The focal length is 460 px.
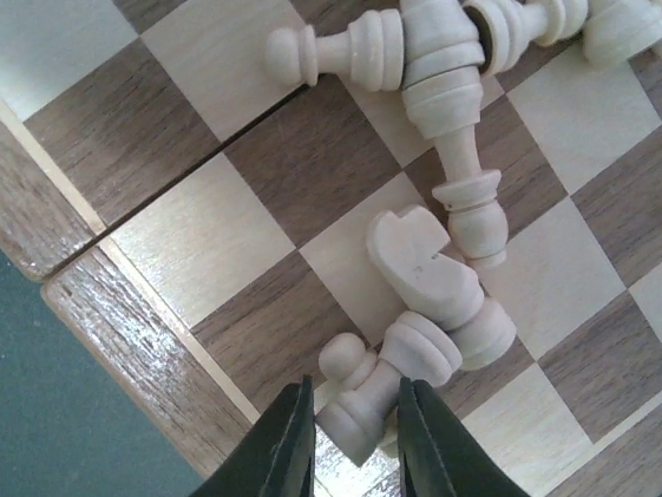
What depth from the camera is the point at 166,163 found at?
10.2cm

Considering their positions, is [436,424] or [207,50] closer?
[436,424]

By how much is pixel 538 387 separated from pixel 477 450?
65 millimetres

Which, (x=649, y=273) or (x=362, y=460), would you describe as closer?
(x=362, y=460)

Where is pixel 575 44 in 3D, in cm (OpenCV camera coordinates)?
(5.9, -4.9, 10.8)

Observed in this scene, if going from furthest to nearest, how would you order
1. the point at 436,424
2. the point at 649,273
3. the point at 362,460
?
the point at 649,273 > the point at 362,460 > the point at 436,424

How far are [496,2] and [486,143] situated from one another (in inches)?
1.18

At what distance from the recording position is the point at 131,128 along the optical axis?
10.0 cm

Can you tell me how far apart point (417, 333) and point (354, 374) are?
1.6 centimetres

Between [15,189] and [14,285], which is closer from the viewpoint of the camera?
[15,189]

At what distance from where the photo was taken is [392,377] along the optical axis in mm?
95

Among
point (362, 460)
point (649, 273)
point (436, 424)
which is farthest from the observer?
point (649, 273)

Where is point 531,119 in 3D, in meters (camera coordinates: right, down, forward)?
(0.048, -0.031, 0.109)

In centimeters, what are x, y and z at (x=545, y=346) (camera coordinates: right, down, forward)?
(5.5, 2.5, 11.6)

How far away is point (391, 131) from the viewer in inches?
4.17

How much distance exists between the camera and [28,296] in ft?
0.414

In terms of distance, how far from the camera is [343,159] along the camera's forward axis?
10.5 cm

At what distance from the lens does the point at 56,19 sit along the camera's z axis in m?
0.097

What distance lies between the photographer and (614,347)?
118 mm

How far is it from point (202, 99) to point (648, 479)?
152mm

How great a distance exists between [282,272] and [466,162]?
48 millimetres

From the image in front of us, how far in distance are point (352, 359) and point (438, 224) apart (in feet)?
0.112

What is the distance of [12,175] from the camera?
99 millimetres
